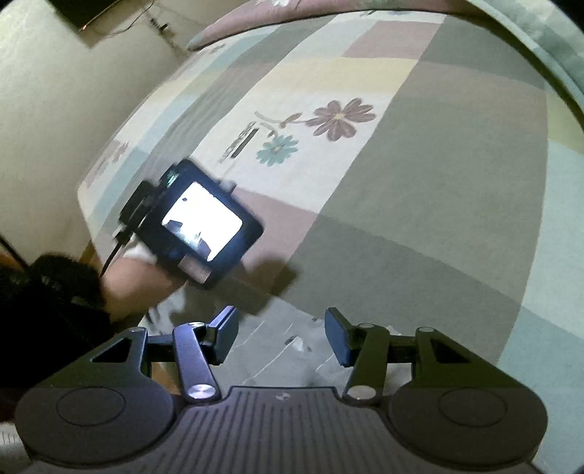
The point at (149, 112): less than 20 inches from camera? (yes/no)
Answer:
no
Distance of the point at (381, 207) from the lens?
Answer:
about 12 inches
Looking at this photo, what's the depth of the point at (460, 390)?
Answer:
about 2 inches
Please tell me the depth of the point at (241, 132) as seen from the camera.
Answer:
about 19 inches
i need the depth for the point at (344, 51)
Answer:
about 19 inches
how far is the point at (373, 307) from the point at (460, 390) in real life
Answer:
about 8 inches
